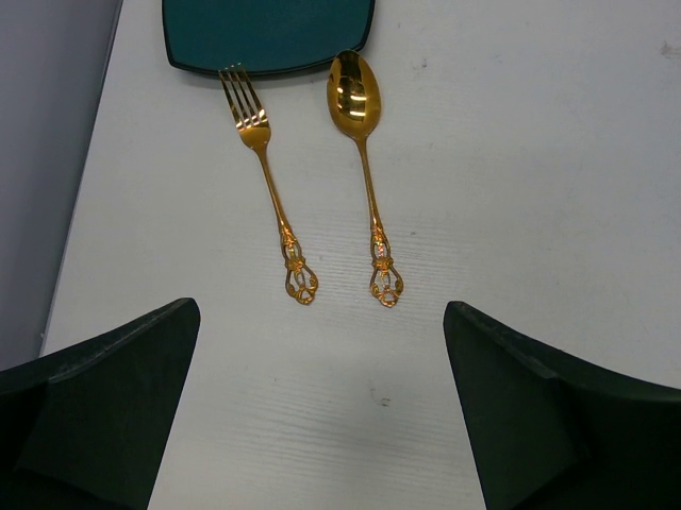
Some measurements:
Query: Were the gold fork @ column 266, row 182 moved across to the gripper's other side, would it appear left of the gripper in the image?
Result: no
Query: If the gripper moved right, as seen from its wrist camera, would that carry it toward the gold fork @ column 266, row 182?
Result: no
